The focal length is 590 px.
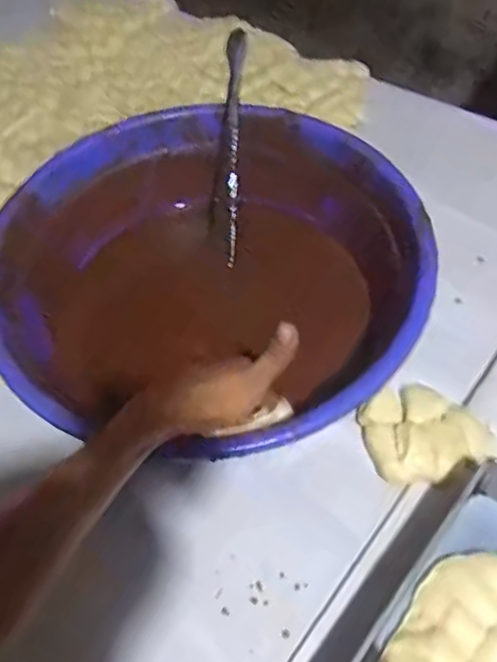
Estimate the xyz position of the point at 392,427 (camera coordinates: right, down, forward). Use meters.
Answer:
(0.140, 0.095, 0.580)

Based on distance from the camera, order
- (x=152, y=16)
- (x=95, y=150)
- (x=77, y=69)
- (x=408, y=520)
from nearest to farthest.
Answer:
1. (x=408, y=520)
2. (x=95, y=150)
3. (x=77, y=69)
4. (x=152, y=16)

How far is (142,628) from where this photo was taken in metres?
0.504

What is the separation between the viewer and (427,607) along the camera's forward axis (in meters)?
0.494

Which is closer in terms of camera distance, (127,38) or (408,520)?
(408,520)

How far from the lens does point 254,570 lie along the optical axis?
52.9 cm

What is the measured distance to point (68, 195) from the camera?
658 millimetres

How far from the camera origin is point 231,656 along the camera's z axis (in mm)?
496

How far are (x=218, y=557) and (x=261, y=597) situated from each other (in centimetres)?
5.1

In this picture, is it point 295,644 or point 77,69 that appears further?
point 77,69

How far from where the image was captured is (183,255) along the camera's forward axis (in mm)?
716

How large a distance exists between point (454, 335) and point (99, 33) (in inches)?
30.74

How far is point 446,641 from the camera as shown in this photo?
475 millimetres

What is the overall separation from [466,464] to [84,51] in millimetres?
850

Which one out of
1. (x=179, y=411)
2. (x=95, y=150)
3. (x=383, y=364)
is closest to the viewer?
(x=179, y=411)

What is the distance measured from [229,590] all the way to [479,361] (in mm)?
352

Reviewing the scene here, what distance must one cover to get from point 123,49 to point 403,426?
79.1cm

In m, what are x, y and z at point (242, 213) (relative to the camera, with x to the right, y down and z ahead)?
(-0.008, -0.140, 0.695)

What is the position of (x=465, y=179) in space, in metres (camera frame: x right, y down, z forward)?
(0.288, -0.202, 0.789)

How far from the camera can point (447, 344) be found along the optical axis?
0.654 metres

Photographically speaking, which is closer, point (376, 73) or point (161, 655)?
point (161, 655)

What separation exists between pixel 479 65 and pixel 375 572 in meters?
0.978

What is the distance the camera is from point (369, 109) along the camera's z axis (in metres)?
0.870
